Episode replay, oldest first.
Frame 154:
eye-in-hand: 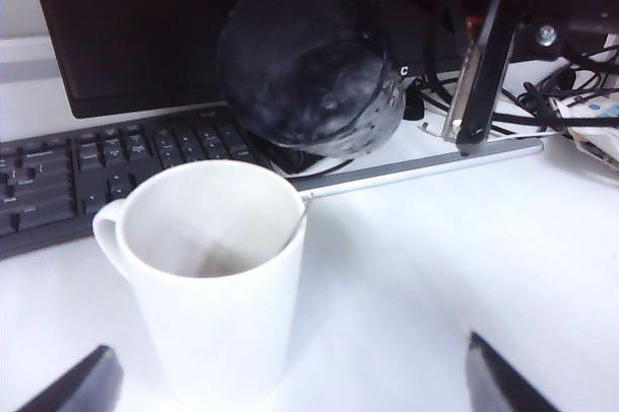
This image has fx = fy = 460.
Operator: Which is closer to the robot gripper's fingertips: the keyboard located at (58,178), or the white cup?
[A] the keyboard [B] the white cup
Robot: [B]
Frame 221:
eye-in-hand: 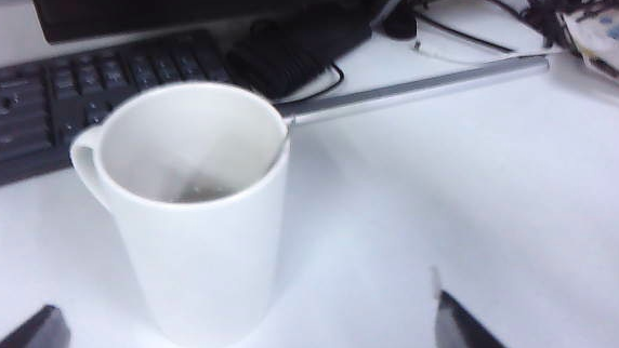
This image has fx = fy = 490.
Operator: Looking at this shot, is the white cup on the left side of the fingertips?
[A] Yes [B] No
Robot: [A]
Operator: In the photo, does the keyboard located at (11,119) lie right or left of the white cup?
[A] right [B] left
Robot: [B]
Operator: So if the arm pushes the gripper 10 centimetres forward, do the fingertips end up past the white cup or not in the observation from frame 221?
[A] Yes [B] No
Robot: [B]
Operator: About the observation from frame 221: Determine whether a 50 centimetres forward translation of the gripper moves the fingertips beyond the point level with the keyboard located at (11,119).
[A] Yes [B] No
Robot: [A]
